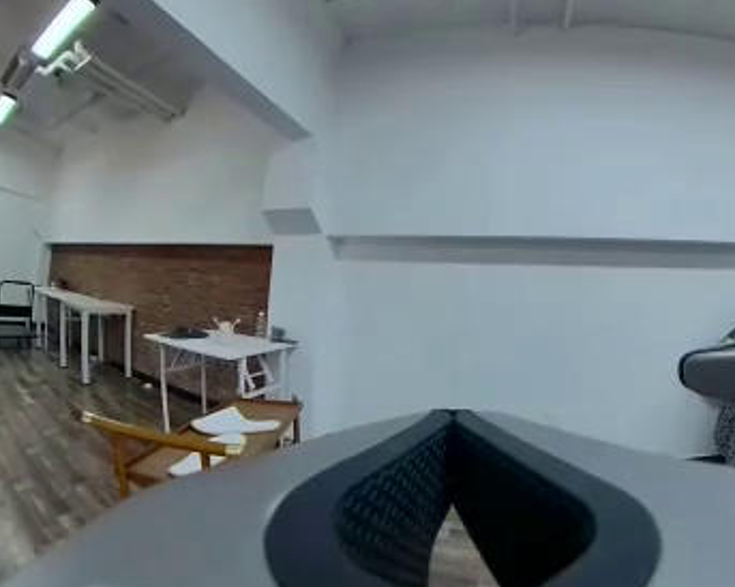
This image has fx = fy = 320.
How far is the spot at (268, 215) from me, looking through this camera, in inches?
About 85.3 inches.
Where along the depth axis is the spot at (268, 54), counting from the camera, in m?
About 1.535 meters.
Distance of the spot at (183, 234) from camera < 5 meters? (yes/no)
Yes.
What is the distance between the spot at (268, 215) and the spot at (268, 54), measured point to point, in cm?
About 99.9 centimeters.
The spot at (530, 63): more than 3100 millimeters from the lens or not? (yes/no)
No.
